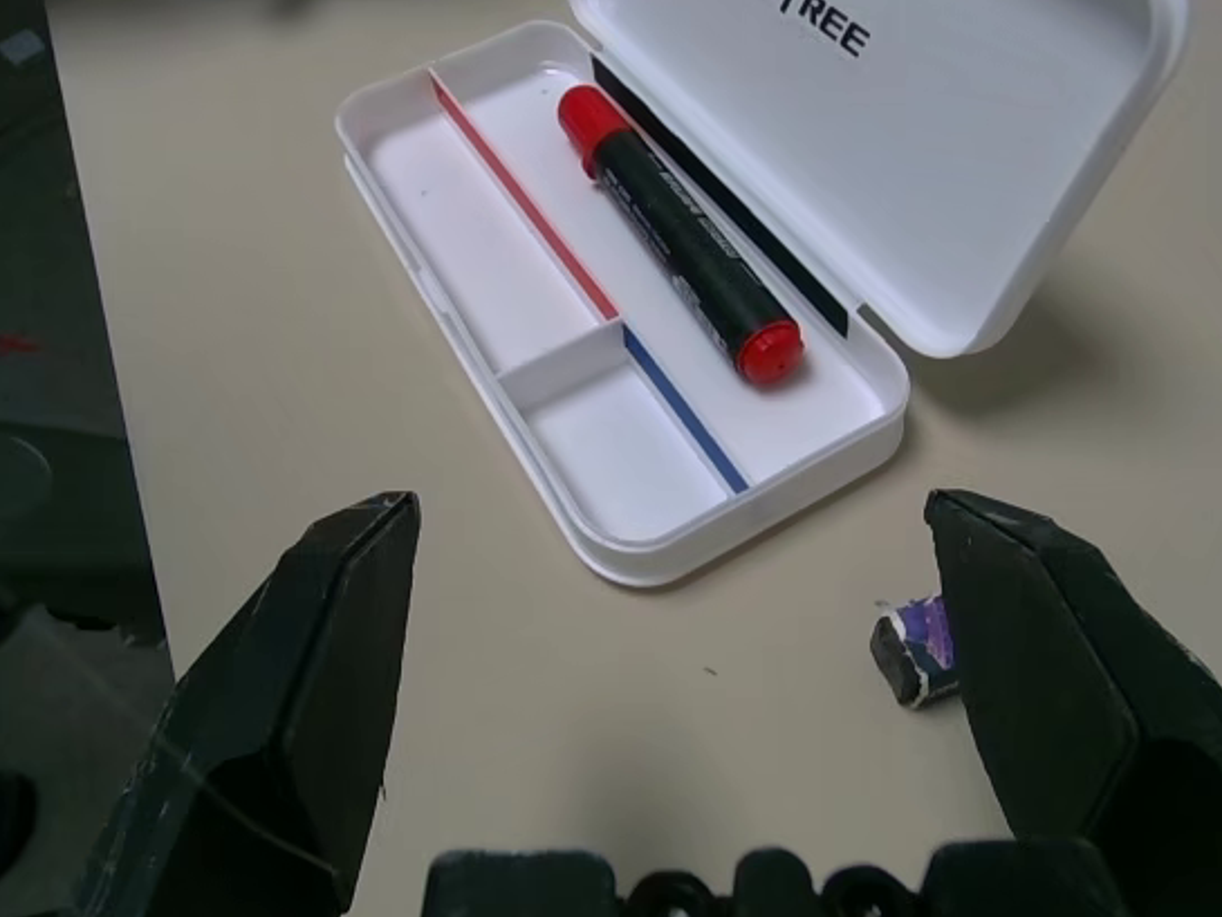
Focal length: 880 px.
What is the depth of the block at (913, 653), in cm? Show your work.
True span ≈ 1.8 cm
Edges: (903, 606), (924, 702)
Span in pixels = sqrt((924 - 903)^2 + (702 - 606)^2) = 98 px
Distance = focal length * true span / span in pixels = 880 * 1.8 / 98 = 16.2 cm
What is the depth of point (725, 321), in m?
0.209
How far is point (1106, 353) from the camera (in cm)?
21.2
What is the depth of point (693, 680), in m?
0.178
